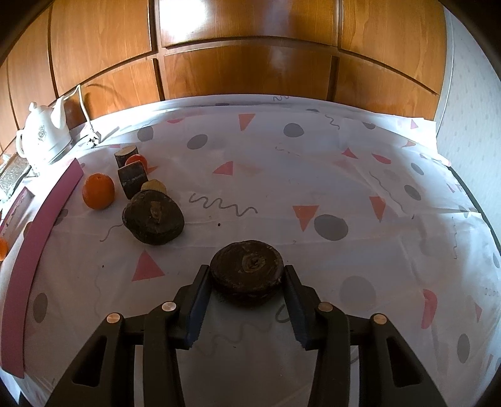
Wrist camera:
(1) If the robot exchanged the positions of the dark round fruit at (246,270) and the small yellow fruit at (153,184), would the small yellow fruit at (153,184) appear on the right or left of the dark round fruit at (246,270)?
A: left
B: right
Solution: B
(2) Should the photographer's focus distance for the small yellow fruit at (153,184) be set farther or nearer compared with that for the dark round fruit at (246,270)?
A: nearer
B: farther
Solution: B
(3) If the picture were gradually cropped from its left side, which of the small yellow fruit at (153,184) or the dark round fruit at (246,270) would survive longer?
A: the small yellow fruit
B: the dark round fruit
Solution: B
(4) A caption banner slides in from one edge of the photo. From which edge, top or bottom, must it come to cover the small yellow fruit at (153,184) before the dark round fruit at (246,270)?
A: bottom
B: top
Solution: B
